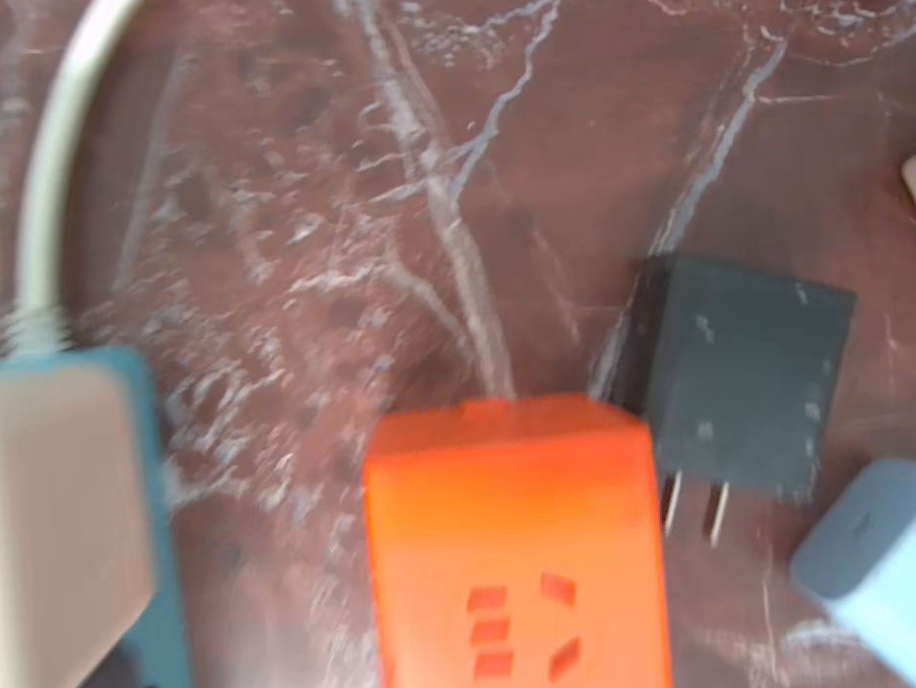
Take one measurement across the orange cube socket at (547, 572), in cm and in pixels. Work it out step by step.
Physical span ≈ 5.8 cm
Edges: (374, 585), (661, 564)
Span in the image = √((661 - 374)² + (585 - 564)²) = 288 px
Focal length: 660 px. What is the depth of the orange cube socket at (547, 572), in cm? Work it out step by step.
Depth = focal length × physical span / span in the image = 660 × 5.8 / 288 = 13.3 cm
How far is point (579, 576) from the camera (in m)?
0.133
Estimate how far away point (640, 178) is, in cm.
18.7
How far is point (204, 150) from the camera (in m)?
0.188
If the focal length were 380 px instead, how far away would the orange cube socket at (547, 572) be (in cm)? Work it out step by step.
Depth = focal length × physical span / span in the image = 380 × 5.8 / 288 = 7.7 cm
